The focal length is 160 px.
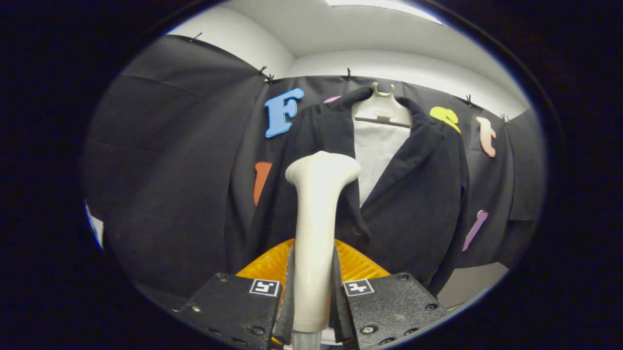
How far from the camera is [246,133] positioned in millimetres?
827

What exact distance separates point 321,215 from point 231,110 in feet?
2.94

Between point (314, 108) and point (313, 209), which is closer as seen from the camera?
point (313, 209)

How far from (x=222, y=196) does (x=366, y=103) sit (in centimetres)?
80.7

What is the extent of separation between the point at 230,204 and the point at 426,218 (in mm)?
894

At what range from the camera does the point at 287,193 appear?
0.934ft

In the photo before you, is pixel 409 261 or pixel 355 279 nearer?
pixel 355 279

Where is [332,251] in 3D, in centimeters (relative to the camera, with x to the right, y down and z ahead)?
(1.4, 7.0, 11.6)

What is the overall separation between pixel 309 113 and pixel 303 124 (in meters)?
0.04

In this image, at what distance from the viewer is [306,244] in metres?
0.11

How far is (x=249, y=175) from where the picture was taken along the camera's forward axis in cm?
82.5

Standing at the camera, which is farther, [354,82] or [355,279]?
[354,82]

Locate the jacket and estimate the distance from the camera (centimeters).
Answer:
[389,194], 22.9 centimeters

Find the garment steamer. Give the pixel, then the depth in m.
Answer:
(317, 228), 0.122 m

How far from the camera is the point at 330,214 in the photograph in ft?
0.44

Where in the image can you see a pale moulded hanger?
(382, 109)

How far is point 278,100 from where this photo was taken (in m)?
0.85

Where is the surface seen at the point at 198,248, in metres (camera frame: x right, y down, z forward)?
(-0.634, 0.440, 0.570)

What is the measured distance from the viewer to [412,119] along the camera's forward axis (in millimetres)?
257

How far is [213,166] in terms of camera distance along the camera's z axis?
2.207ft
